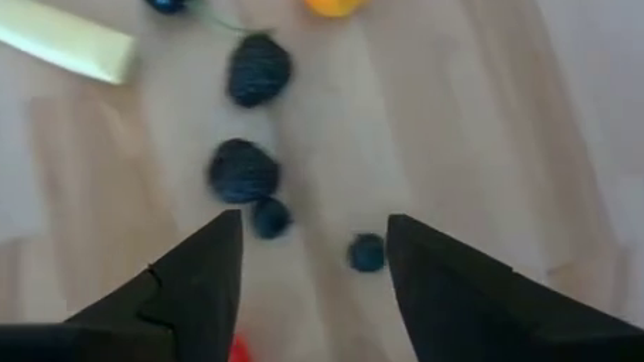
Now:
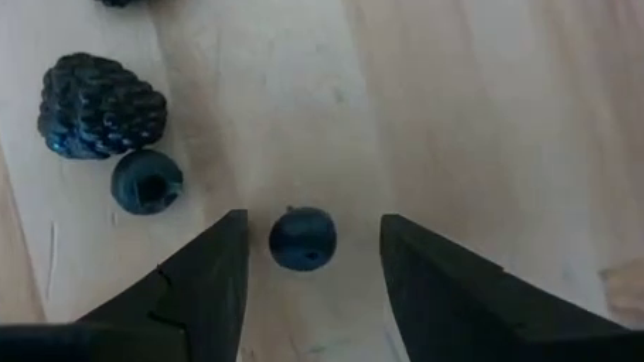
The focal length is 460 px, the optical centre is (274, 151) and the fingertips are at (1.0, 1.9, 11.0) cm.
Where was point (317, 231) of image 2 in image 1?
[375, 248]
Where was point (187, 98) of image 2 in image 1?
[290, 164]
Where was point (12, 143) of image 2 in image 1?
[176, 194]
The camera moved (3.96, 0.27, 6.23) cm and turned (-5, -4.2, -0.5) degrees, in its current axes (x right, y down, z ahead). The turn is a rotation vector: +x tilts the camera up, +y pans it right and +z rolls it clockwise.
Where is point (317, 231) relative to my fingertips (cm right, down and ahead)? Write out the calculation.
Same point in image 1: (375, 248)
Lens distortion: small
Corrected for the turn = (375, 248) rotated by (5, 4.2, 0.5) degrees = (409, 209)
Disparity in x = 409 - 317 = 92 px
Pixels from centre = 409 - 274 = 135 px
Depth = (focal length · move right - pixels from centre · move ahead) / disparity = (460 · 3.96 - 135 · 6.23) / 92 = (1821.6 - 841.05) / 92 = 980.55 / 92 = 10.7 cm
Right of the camera = (x - centre x) · depth / focal length = (317 - 274) · 10.7 / 460 = 1.0 cm
Down from the camera = (y - centre y) · depth / focal length = (231 - 151) · 10.7 / 460 = 1.9 cm
From the fingertips = (right, down, depth) - fingertips = (1.0, 1.9, 10.7) - (1.0, 1.9, 11.0) = (0.0, 0.0, -0.3) cm
If I closed now, would that point be between the fingertips? yes
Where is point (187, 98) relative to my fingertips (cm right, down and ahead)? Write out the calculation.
Same point in image 1: (290, 164)
Lens distortion: small
Corrected for the turn = (290, 164) rotated by (5, 4.2, 0.5) degrees = (324, 124)
Disparity in x = 324 - 187 = 137 px
Pixels from centre = 324 - 274 = 50 px
Depth = (focal length · move right - pixels from centre · move ahead) / disparity = (460 · 3.96 - 50 · 6.23) / 137 = (1821.6 - 311.5) / 137 = 1510.1 / 137 = 11.0 cm
Right of the camera = (x - centre x) · depth / focal length = (187 - 274) · 11.0 / 460 = -2.1 cm
Down from the camera = (y - centre y) · depth / focal length = (98 - 151) · 11.0 / 460 = -1.3 cm
From the fingertips = (right, down, depth) - fingertips = (-2.1, -1.3, 11.0) - (1.0, 1.9, 11.0) = (-3.1, -3.2, 0.0) cm
If I closed now, would that point be between the fingertips? no
